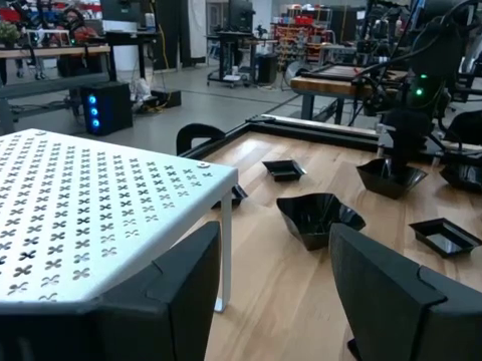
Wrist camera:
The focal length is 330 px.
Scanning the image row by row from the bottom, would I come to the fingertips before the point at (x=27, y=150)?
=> Yes.
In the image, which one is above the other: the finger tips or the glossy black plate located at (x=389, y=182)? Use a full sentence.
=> In the image, the glossy black plate located at (x=389, y=182) is above the finger tips.
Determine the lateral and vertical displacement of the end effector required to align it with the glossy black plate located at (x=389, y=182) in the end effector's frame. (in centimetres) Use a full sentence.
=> To line the gripper up with the glossy black plate located at (x=389, y=182) in its own frame, it should move 18.9 centimetres to the right and 10.5 centimetres down.
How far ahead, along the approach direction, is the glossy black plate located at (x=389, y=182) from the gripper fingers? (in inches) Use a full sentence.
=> The forward offset of the glossy black plate located at (x=389, y=182) from the gripper's fingertips along the gripper's axis is 13.9 inches.
